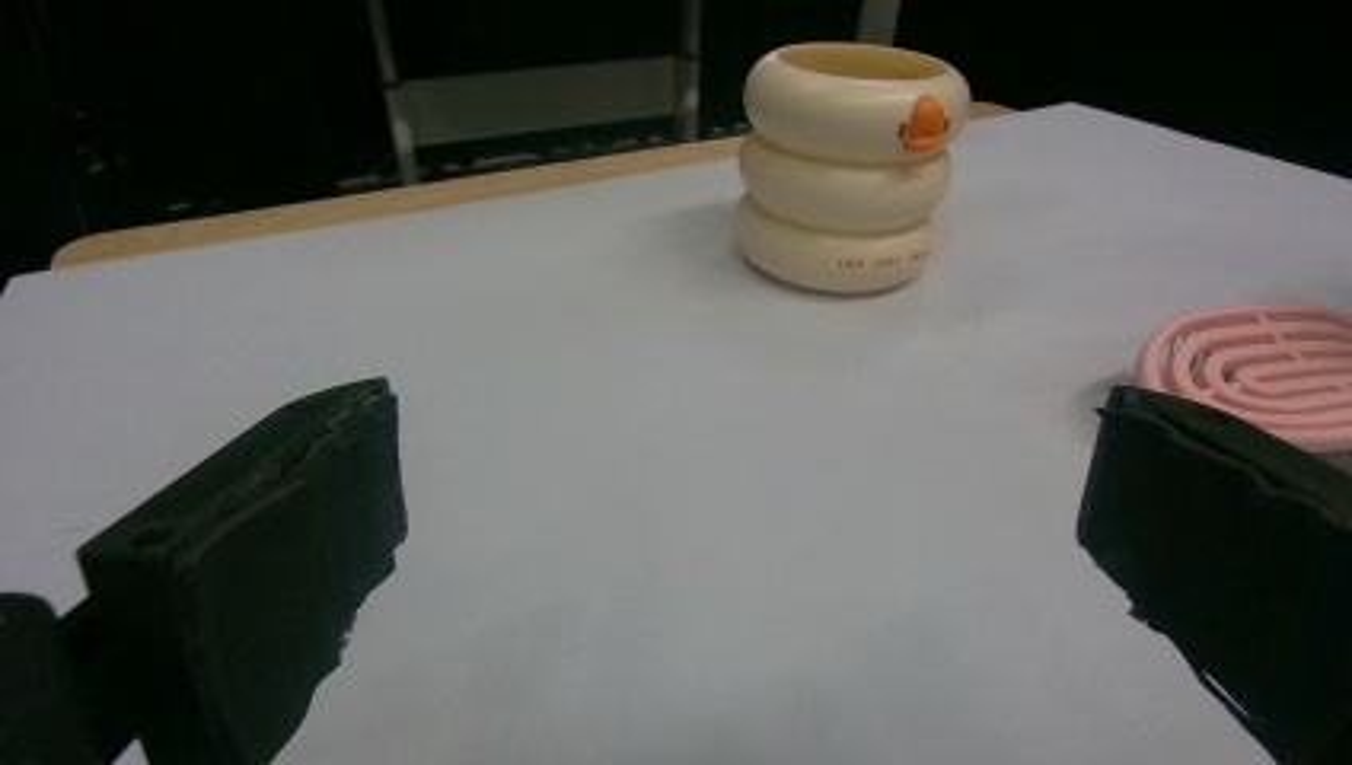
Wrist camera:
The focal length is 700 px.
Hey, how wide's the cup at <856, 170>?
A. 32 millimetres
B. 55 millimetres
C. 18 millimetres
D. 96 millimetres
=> D
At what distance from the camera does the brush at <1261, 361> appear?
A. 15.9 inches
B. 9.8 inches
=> B
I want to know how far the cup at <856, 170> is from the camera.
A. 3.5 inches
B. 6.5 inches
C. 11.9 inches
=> C
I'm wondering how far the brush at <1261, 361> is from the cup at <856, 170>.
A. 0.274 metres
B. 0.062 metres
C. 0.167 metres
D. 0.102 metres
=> C
